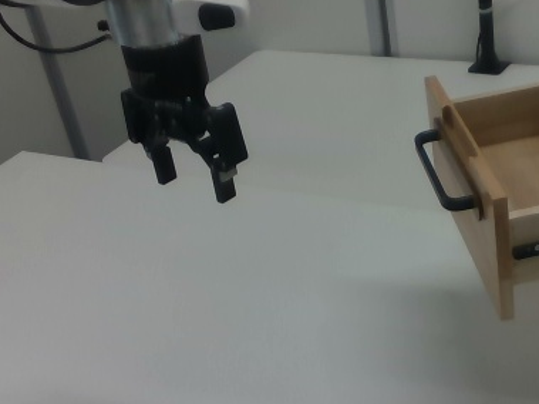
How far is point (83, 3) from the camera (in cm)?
70.3
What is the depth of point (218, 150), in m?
0.83
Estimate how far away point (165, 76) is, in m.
0.81
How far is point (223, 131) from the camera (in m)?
0.83
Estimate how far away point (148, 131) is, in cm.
88.4
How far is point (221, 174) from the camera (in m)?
0.86
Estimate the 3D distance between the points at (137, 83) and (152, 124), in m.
0.06
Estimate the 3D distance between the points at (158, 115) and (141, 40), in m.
0.09
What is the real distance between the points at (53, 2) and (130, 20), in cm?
8.7
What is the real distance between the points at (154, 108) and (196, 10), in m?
0.13
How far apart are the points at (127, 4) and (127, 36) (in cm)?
3.0
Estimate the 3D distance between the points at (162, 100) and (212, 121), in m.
0.05
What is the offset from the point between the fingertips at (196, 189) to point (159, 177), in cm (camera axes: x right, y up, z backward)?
-4.2, 1.5, -1.3
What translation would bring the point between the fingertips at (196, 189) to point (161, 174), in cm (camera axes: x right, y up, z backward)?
-4.1, 1.8, -1.4
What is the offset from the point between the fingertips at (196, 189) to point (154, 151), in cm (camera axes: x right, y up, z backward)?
-4.6, 4.1, -0.2
